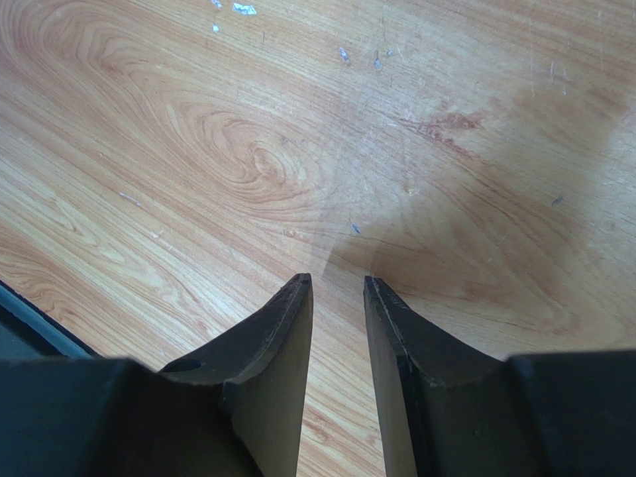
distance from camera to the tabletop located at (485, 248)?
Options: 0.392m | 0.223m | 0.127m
0.127m
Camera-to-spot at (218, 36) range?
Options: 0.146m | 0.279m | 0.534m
0.146m
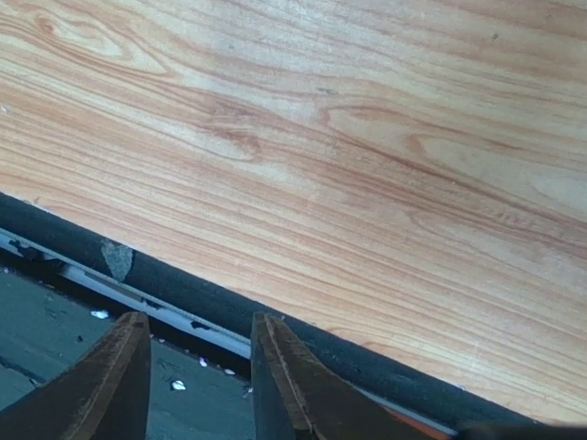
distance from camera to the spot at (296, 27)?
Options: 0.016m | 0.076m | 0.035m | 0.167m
0.167m
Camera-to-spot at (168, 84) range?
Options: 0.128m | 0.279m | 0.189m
0.189m
